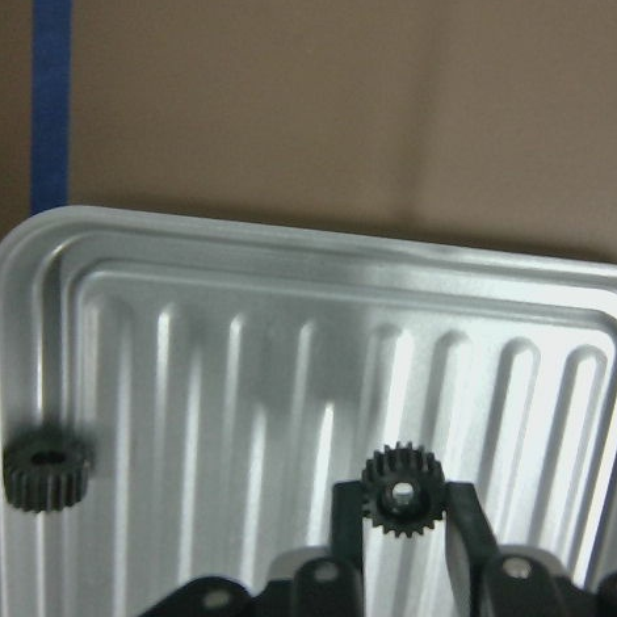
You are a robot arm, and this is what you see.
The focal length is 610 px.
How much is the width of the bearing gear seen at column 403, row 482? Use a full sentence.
The bearing gear seen at column 403, row 482 has a width of 19 millimeters.
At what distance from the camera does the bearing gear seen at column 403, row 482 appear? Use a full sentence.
The z-distance from the camera to the bearing gear seen at column 403, row 482 is 148 millimeters.
